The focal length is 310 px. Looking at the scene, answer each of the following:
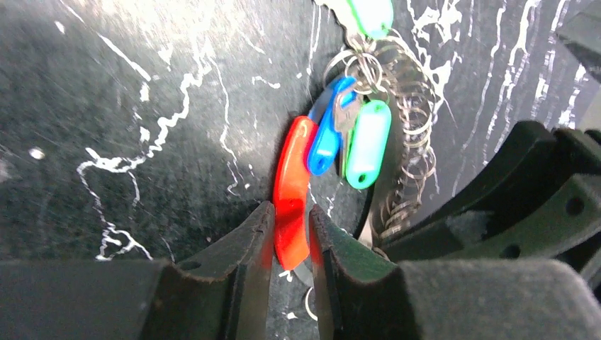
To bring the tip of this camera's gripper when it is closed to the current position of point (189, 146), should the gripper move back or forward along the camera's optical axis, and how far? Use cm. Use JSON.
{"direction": "back", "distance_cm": 2.9}

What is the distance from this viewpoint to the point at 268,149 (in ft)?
0.46

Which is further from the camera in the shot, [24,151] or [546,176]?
[546,176]

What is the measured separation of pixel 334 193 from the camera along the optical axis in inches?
6.81

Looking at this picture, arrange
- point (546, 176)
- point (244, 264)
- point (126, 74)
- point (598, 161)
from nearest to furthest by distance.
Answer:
point (244, 264), point (126, 74), point (598, 161), point (546, 176)

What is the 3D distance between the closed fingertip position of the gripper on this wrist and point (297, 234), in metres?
0.02

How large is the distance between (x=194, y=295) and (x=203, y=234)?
0.10 meters

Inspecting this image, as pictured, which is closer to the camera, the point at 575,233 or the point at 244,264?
the point at 244,264

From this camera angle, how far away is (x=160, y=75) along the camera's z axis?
108 mm

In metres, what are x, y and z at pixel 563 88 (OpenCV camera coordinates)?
(0.270, -0.085, 0.303)

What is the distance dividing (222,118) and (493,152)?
0.801 ft

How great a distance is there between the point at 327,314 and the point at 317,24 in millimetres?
116

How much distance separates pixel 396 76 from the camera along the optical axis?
0.17 metres

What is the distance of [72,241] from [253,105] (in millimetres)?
85

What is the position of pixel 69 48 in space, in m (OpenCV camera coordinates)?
(-0.069, -0.038, 0.092)

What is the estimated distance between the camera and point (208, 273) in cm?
6.7

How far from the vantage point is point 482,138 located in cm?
24.5

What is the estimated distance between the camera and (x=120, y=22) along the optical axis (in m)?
0.10

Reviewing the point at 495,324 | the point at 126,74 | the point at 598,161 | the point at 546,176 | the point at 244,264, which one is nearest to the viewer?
the point at 495,324

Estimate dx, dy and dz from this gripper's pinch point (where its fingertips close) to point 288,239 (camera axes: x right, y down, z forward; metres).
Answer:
(-0.001, 0.016, 0.006)

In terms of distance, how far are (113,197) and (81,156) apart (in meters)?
0.02

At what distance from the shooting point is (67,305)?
1.20 inches

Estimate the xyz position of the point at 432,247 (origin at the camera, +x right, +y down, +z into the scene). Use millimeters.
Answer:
(87, 47, 193)

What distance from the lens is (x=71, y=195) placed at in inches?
4.10

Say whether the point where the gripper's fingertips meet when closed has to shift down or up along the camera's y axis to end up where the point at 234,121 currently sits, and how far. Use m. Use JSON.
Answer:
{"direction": "up", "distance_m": 0.039}

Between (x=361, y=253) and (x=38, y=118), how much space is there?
10.5 cm

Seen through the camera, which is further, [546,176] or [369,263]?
[546,176]
